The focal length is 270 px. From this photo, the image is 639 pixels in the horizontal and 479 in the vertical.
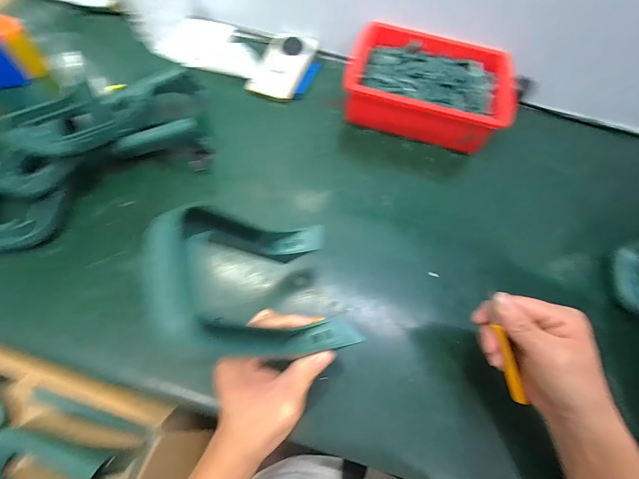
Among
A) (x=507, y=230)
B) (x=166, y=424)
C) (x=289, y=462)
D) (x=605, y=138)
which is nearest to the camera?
(x=166, y=424)

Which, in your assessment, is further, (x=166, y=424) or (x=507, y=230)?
(x=507, y=230)

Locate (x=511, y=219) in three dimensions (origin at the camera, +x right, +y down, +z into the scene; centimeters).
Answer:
(30.7, -3.3, 43.7)

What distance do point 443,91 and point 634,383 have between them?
1.675 feet

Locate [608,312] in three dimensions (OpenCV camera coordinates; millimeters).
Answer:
(387, 98, 368)

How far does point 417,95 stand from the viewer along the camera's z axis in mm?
479

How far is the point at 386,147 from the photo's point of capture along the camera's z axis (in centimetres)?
47.4

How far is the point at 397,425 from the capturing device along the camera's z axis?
0.303 metres

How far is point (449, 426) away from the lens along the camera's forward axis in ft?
0.989

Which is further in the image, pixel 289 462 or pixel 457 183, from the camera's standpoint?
pixel 457 183

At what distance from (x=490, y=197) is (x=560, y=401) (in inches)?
12.17

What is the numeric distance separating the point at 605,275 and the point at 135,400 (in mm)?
615

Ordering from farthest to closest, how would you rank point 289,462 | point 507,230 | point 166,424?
point 507,230
point 289,462
point 166,424

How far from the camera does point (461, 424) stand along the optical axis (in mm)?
306

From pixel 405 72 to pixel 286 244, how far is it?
0.406 meters

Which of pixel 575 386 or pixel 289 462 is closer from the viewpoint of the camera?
pixel 575 386

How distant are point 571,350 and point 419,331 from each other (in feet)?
0.455

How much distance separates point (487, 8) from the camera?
1.103 m

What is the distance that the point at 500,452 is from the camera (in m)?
0.294

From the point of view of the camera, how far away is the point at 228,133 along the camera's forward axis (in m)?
0.489

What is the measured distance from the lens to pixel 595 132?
0.493 meters

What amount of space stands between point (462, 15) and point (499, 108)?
121.4 centimetres

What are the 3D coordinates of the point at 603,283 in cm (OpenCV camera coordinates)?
(38.8, 6.0, 37.5)
